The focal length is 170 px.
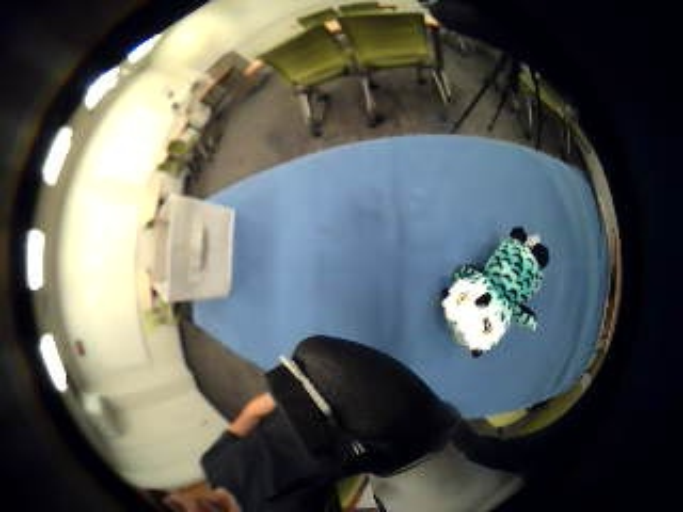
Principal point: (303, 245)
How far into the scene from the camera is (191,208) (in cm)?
31.2

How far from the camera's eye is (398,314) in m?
0.195

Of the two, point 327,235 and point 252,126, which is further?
point 252,126

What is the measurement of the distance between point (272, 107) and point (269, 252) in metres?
2.118

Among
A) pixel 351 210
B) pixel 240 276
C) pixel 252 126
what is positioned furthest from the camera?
pixel 252 126

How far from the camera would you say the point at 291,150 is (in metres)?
1.312

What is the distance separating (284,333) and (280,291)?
8.4 centimetres

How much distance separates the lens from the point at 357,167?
0.248m

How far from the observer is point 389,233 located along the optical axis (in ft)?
0.702

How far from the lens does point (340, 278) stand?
9.69 inches

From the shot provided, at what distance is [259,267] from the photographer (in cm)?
34.2

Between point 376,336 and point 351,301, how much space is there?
6.4 cm

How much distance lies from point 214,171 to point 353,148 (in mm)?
2372

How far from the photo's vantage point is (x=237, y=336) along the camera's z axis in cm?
36.6

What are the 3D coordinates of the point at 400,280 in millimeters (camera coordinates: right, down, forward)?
(129, 48, 200)

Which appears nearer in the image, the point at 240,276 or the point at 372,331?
the point at 372,331

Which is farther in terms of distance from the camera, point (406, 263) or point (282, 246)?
point (282, 246)

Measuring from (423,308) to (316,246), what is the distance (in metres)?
0.185

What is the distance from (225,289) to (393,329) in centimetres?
36.7

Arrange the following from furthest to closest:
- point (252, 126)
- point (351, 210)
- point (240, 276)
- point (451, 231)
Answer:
point (252, 126)
point (240, 276)
point (351, 210)
point (451, 231)

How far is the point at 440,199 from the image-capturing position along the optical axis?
0.178 meters

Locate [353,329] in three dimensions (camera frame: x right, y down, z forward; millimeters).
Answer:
(74, 127, 226)

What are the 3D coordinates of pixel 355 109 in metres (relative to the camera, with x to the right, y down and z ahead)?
(0.408, -1.079, 1.039)
